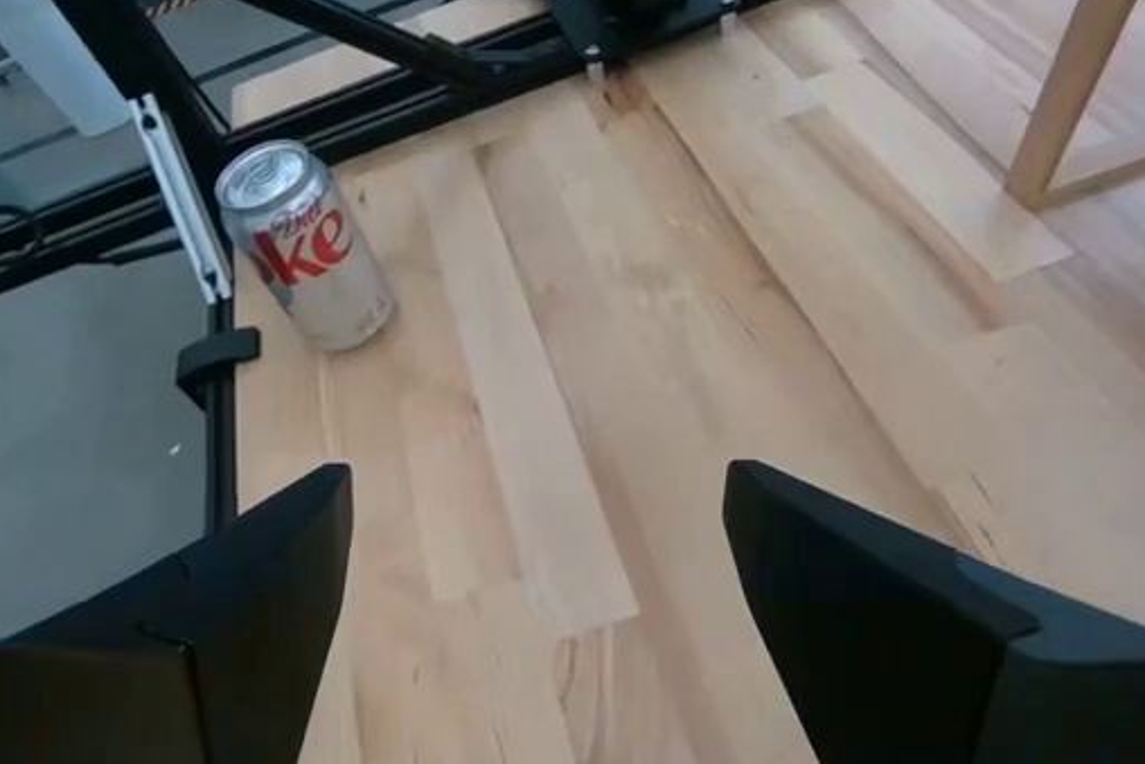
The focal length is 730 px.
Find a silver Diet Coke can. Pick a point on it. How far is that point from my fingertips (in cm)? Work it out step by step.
Where the fingertips would meet: pixel (549, 489), depth ≈ 10.9 cm
Silver Diet Coke can: pixel (291, 226), depth ≈ 38.5 cm
Forward = object depth − fingertip depth = 38.5 − 10.9 = 27.6 cm
Right of the fingertips ≈ -10.9 cm
Down from the fingertips ≈ -9.1 cm
Distance = √(forward² + right² + down²) = √(27.6² + (-10.9)² + (-9.1)²) = 31.0 cm
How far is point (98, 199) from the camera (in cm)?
61.8
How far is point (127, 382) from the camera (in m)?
1.729
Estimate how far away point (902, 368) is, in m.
0.362
